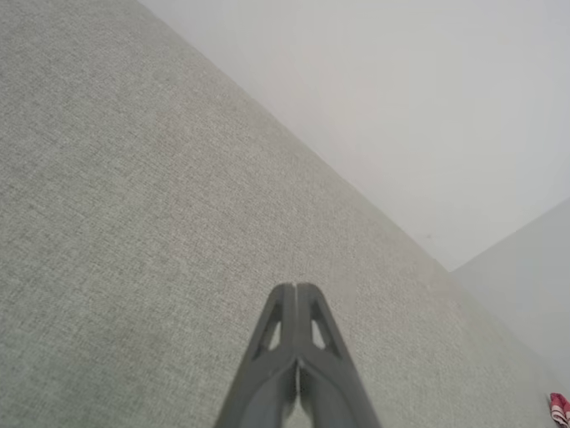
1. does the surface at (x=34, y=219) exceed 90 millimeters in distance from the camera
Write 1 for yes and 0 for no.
1
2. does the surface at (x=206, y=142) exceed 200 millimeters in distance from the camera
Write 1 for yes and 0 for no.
1
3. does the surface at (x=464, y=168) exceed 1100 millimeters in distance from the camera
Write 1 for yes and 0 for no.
0
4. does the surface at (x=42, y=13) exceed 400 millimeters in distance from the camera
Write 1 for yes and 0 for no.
0
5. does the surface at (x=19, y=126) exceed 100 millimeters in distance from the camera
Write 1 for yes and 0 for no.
1
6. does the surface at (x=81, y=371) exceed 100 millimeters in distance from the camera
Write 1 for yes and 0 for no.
1
